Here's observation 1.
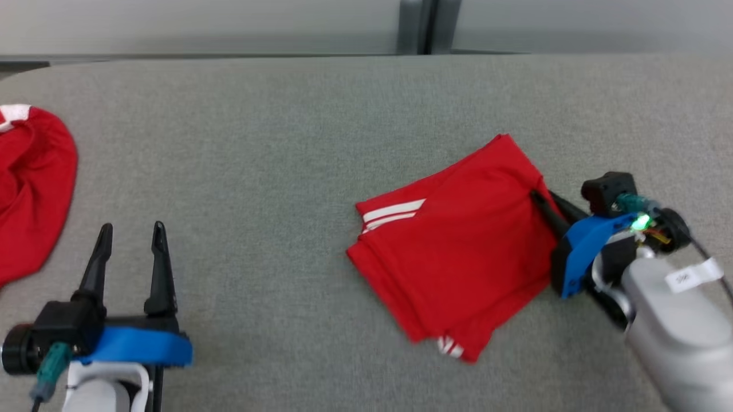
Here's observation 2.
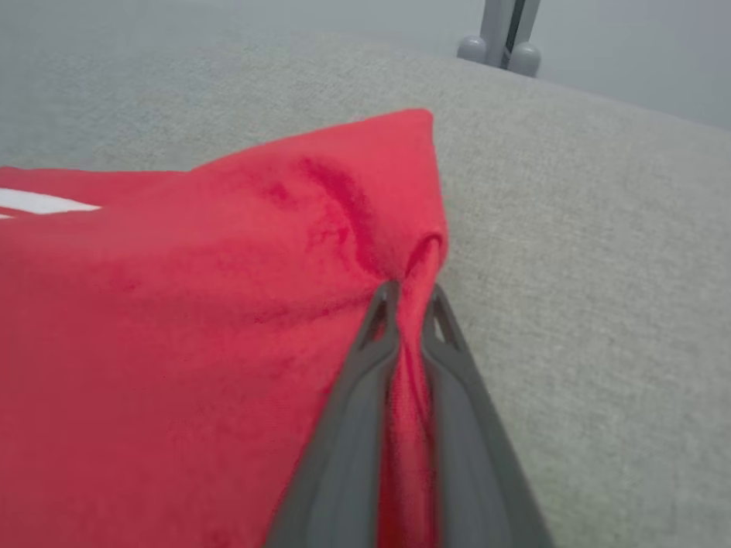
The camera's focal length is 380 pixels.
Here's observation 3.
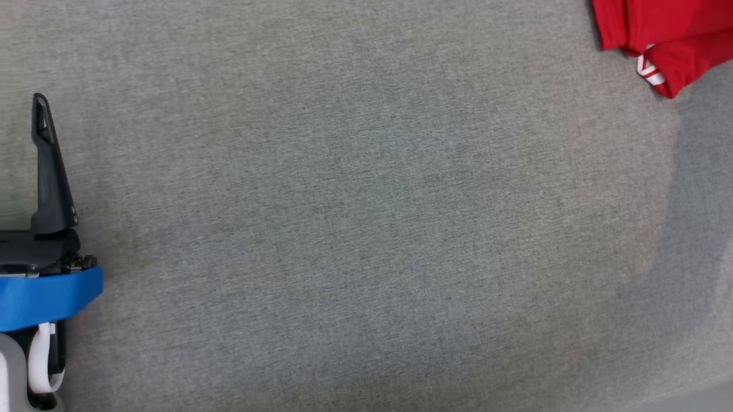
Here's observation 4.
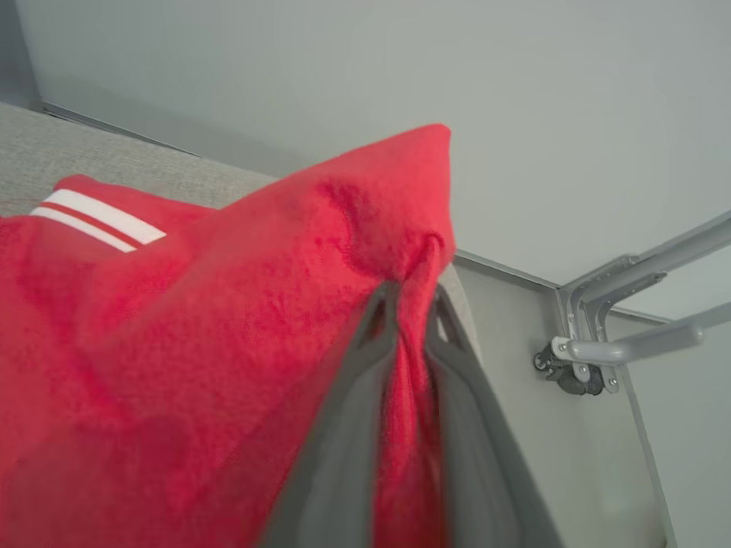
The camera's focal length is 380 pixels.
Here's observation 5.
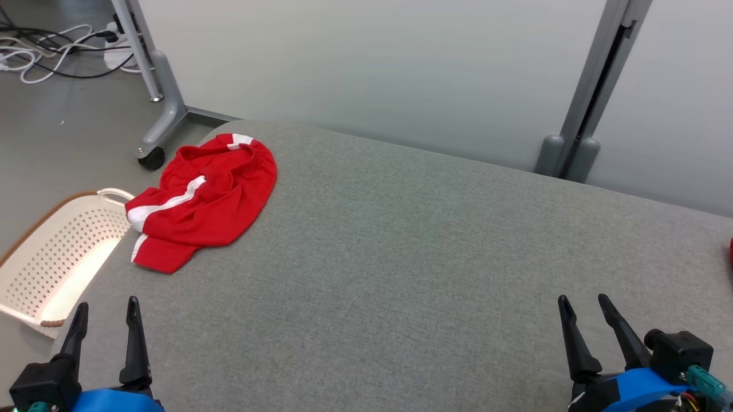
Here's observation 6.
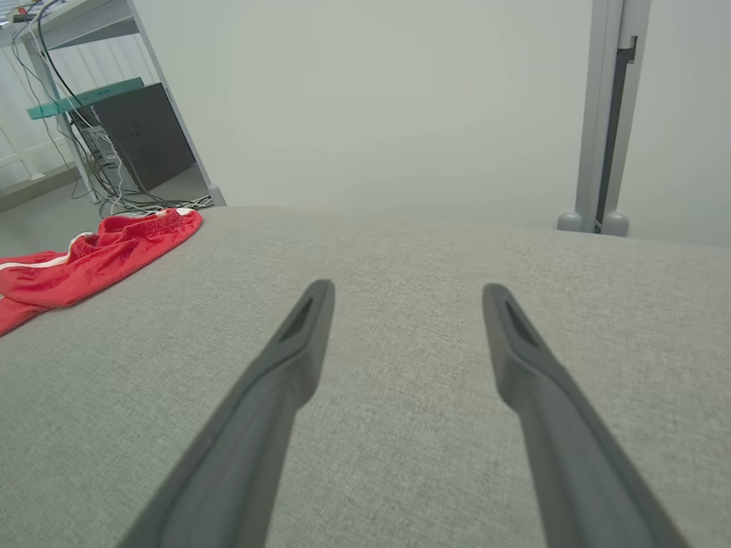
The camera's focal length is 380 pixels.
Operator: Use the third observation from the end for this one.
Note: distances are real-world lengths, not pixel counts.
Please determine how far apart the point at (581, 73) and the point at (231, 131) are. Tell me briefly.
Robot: roughly 43.9 centimeters
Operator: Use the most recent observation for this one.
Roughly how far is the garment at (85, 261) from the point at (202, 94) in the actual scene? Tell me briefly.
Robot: Roughly 63.9 centimeters in a straight line.
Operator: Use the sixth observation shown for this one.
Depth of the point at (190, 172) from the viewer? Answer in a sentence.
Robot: I'd estimate 226.8 centimeters.
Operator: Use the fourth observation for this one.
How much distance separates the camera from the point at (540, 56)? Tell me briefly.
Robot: Depth: 39.3 centimeters.
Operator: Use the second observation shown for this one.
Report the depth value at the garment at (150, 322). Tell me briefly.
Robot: Roughly 13.3 centimeters.
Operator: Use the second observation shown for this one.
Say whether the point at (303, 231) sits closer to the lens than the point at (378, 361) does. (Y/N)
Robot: N
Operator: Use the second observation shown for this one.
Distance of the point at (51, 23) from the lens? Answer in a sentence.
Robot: It's 28.2 centimeters away.
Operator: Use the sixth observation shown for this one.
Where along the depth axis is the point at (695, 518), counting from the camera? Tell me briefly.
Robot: About 14.0 centimeters.
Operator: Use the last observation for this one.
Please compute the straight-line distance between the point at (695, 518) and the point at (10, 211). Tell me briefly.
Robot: Just about 351.9 centimeters.
